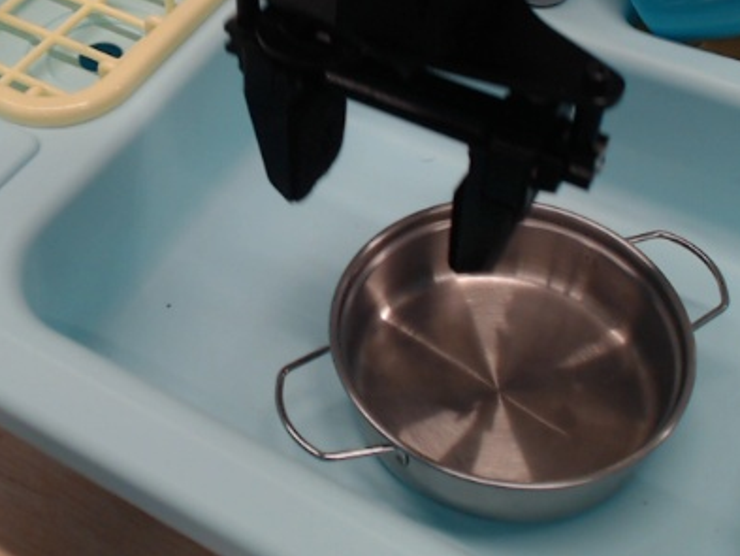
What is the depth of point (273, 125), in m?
0.296
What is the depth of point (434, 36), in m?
0.252
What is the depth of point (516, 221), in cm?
27.1
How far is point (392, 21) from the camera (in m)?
0.256
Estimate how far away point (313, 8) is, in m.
0.270
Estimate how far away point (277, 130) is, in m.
0.296
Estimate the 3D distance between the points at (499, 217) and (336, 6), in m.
0.063
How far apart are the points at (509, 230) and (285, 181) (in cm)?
6.5
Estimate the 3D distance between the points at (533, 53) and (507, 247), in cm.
5.2
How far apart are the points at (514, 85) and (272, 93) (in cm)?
6.5
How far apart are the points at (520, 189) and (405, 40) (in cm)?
4.3
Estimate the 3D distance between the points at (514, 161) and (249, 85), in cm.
7.2
